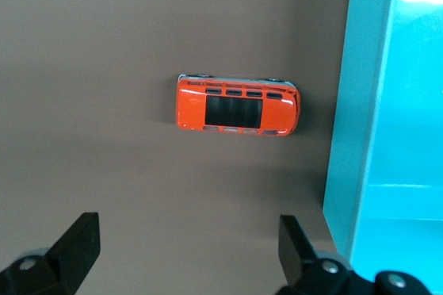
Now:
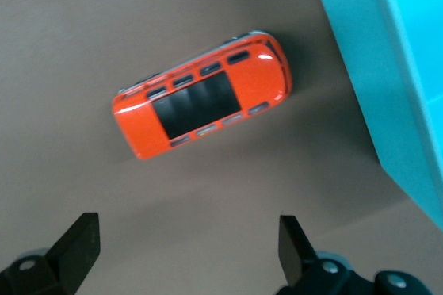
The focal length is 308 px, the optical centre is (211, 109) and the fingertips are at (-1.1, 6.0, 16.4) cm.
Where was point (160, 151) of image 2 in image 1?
[194, 128]
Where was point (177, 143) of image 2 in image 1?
[208, 129]
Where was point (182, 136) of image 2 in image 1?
[214, 126]
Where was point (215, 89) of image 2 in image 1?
[251, 108]
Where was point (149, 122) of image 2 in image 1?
[198, 107]
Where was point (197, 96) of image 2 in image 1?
[237, 107]
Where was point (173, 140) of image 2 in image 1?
[206, 125]
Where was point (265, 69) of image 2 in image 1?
[286, 111]
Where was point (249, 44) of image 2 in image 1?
[284, 90]
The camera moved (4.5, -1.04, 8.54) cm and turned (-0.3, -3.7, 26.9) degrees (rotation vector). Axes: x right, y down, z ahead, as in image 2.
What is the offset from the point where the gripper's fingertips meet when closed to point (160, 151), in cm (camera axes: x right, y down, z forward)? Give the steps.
Same point in image 1: (194, 128)
Lens distortion: small
Corrected for the turn = (194, 128) rotated by (0.3, 3.7, -26.9) degrees = (223, 127)
Shift in x = 223 - 160 = 63 px
Pixels from centre = 223 - 211 = 12 px
Depth = (focal length × move right - pixels from centre × move ahead) / shift = (308 × 4.5 - 12 × 8.54) / 63 = (1386 - 102.48) / 63 = 1283.52 / 63 = 20.4 cm
Right of the camera = (x - centre x) × depth / focal length = (160 - 211) × 20.4 / 308 = -3.4 cm
Down from the camera = (y - centre y) × depth / focal length = (151 - 109) × 20.4 / 308 = 2.8 cm
Offset = (right, down, depth) - fingertips = (-3.4, 2.8, 20.4) - (-1.1, 6.0, 16.4) = (-2.3, -3.2, 4.0) cm
If I closed now, would that point be between the fingertips? no
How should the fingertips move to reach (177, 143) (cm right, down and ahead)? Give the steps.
Same point in image 1: (208, 129)
Lens distortion: small
Corrected for the turn = (208, 129) rotated by (0.3, 3.7, -26.9) degrees = (236, 122)
Shift in x = 236 - 177 = 59 px
Pixels from centre = 236 - 211 = 25 px
Depth = (focal length × move right - pixels from centre × move ahead) / shift = (308 × 4.5 - 25 × 8.54) / 59 = (1386 - 213.5) / 59 = 1172.5 / 59 = 19.9 cm
Right of the camera = (x - centre x) × depth / focal length = (177 - 211) × 19.9 / 308 = -2.2 cm
Down from the camera = (y - centre y) × depth / focal length = (143 - 109) × 19.9 / 308 = 2.2 cm
Offset = (right, down, depth) - fingertips = (-2.2, 2.2, 19.9) - (-1.1, 6.0, 16.4) = (-1.1, -3.8, 3.5) cm
If I closed now, would that point be between the fingertips? no
